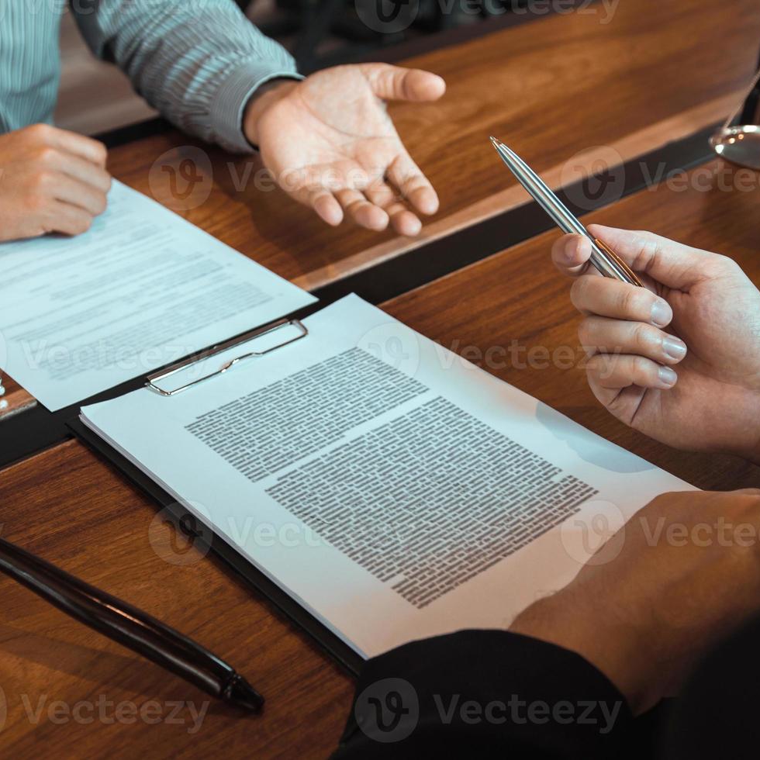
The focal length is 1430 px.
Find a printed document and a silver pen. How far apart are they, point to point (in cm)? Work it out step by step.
Printed document: pixel (382, 477), depth ~ 64.4 cm
Silver pen: pixel (565, 217), depth ~ 69.0 cm
Gap in the image plane ~ 15.2 cm
Depth gap = 69.0 - 64.4 = 4.6 cm
Straight-line distance = sqrt(gap in the image plane**2 + depth gap**2) = sqrt(15.2**2 + 4.6**2) = 15.9 cm
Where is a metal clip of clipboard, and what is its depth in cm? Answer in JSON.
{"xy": [224, 348], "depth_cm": 73.8}
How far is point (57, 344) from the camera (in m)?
0.753
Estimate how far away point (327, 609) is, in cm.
58.2
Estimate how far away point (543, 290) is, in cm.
81.0
